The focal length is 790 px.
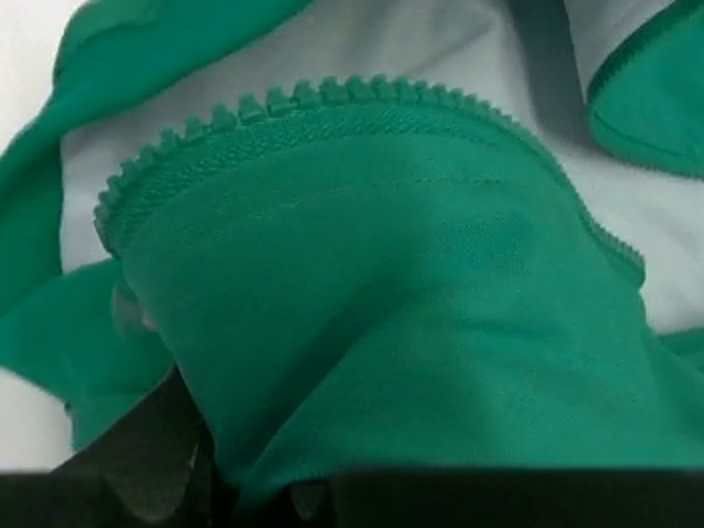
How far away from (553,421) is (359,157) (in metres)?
0.04

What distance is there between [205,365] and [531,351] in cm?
3.5

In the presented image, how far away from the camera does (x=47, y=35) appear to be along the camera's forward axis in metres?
0.35

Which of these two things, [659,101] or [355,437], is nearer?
[355,437]

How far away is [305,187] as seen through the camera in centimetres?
8.9

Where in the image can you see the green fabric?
(401, 321)

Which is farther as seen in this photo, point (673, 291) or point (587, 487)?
point (673, 291)

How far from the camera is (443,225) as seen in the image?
0.09 metres

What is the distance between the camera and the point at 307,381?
0.278 feet

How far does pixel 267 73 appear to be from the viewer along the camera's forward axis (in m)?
0.33

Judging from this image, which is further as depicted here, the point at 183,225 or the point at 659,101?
the point at 659,101

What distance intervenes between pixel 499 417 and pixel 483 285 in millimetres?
15

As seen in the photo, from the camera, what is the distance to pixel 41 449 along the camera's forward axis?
29.2 centimetres

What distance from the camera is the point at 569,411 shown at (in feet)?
0.28

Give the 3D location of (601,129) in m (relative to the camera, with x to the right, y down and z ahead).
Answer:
(0.096, -0.053, 0.316)

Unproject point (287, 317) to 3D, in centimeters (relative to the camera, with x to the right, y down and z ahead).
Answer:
(-0.7, 0.6, 8.6)

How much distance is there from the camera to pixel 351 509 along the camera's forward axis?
1.37 inches
